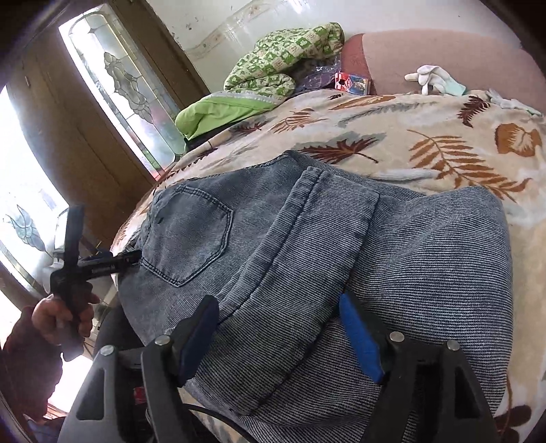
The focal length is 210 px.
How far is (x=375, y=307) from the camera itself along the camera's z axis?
101mm

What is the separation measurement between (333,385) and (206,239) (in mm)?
175

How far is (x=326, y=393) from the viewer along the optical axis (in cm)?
8.2

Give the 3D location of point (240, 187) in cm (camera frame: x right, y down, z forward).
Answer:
(-4.3, -6.2, 23.9)

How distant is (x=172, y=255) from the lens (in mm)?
207

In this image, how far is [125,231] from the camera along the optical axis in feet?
1.52

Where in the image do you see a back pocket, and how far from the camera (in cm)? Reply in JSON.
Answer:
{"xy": [191, 234], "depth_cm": 21.3}

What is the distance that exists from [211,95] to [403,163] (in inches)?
24.76

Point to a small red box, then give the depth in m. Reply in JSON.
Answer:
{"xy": [351, 83], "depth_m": 0.452}

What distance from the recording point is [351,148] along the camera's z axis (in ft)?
0.83

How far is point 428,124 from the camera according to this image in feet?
0.73

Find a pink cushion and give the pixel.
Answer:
(443, 57)

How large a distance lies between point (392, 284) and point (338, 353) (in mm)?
48

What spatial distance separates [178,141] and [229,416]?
1225mm

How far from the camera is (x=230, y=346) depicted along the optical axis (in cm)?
11.0

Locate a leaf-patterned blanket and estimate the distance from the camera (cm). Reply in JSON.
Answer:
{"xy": [443, 143], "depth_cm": 18.4}

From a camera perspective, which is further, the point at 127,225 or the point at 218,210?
the point at 127,225

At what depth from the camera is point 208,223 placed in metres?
0.22

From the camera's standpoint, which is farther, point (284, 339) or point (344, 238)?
point (344, 238)

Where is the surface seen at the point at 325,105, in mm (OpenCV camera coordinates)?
(125, -345, 444)

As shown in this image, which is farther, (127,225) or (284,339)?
(127,225)
